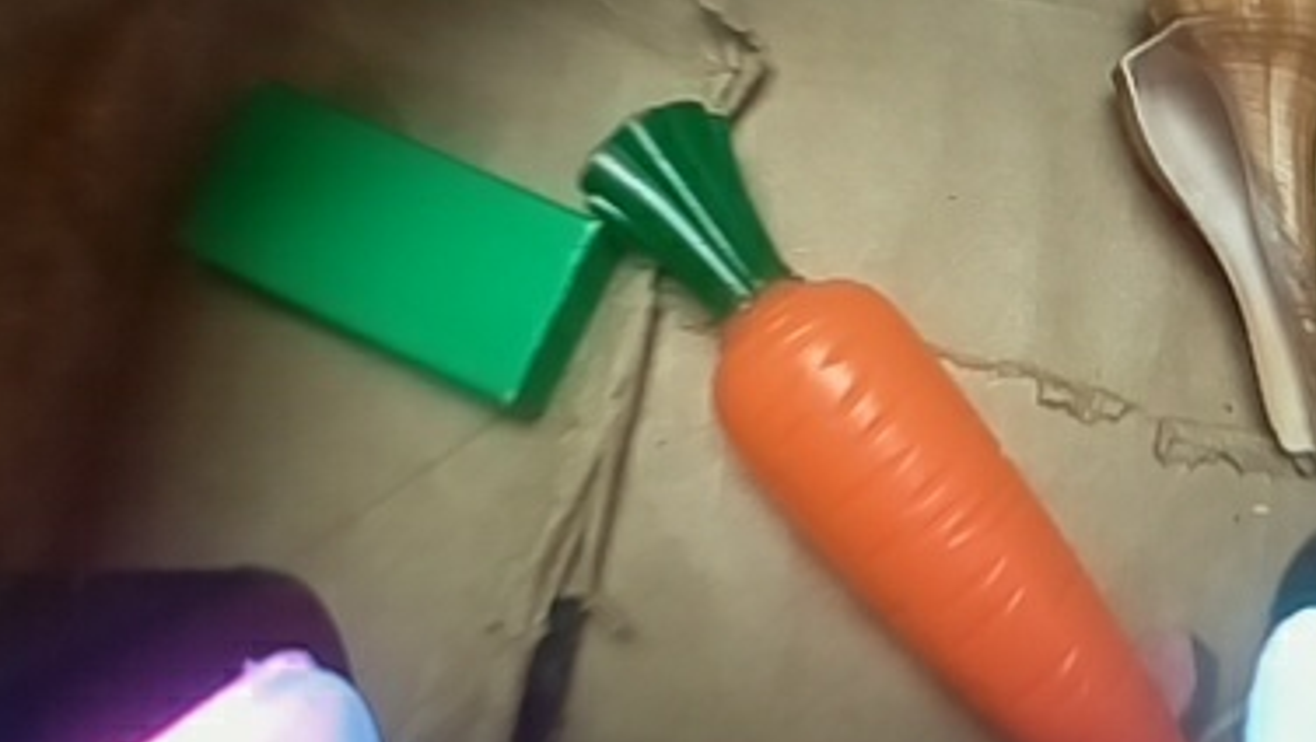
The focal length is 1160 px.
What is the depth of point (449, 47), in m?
0.188
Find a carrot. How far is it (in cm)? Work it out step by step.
Position in the image: (848, 414)
Opposite edges: (852, 586), (1005, 458)
Size in the image = √((1005 - 852)² + (586 - 458)²) = 199 px
Actual size ≈ 2.6 cm
Depth = focal length × actual size / size in the image = 1160 × 2.6 / 199 = 15.2 cm
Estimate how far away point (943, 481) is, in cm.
14.7
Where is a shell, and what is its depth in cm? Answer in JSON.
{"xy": [1226, 96], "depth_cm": 16.3}
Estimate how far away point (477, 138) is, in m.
0.185
